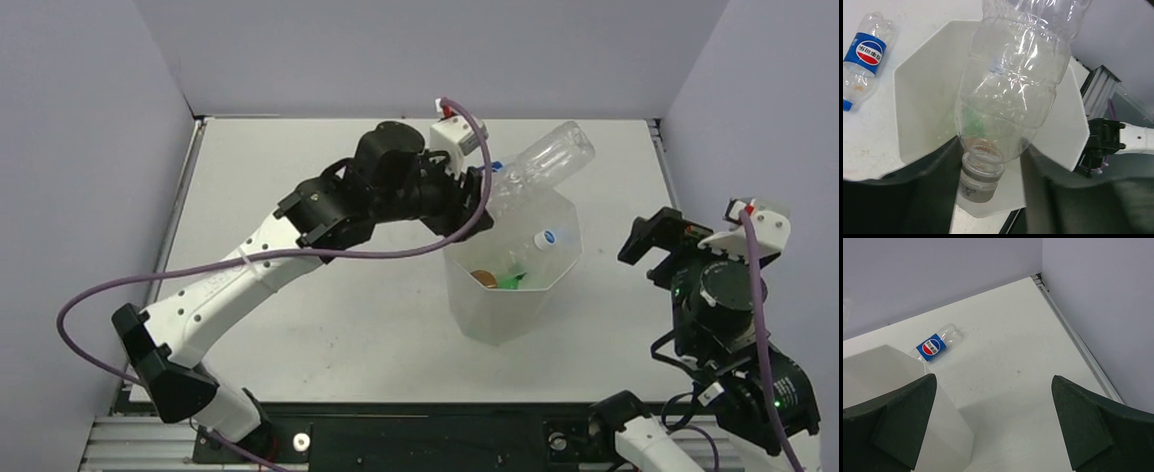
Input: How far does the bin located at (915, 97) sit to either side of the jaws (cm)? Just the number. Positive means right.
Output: -9.2
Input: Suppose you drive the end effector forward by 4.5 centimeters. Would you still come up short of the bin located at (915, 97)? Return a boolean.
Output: True
